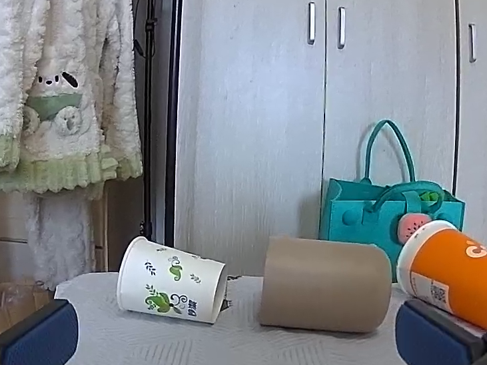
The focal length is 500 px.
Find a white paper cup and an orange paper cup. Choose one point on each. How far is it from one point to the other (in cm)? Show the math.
White paper cup: pixel (160, 280), depth: about 39.5 cm
Orange paper cup: pixel (445, 268), depth: about 42.7 cm
Offset across the image: about 25.6 cm
Depth offset = 42.7 - 39.5 = 3.2 cm
Distance = sqrt(offset across the image^2 + depth offset^2) = sqrt(25.6^2 + 3.2^2) = 25.8 cm
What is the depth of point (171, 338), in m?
0.375
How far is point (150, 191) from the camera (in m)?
1.200
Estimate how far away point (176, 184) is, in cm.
111.9
